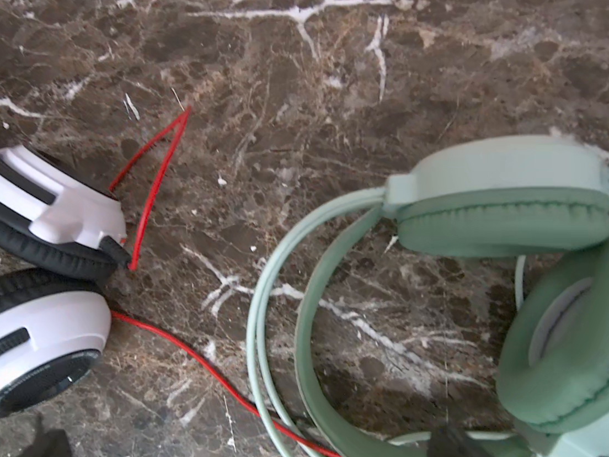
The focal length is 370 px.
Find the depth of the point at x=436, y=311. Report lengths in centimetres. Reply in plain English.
Along the camera's viewing axis, the point at x=436, y=311 is 26.9 centimetres out.
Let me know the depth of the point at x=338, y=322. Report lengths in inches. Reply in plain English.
The distance between the lens and the point at x=338, y=322 is 10.5 inches.
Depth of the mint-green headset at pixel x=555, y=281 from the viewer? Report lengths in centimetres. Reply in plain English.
The camera is separated from the mint-green headset at pixel x=555, y=281 by 24.1 centimetres.
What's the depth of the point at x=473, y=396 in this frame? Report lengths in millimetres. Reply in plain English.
From the viewpoint of this photo, the point at x=473, y=396 is 259 millimetres away.
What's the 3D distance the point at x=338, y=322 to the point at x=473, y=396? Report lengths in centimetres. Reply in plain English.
Taking depth into account, the point at x=338, y=322 and the point at x=473, y=396 are 9.4 centimetres apart.
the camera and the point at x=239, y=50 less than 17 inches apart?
Yes.
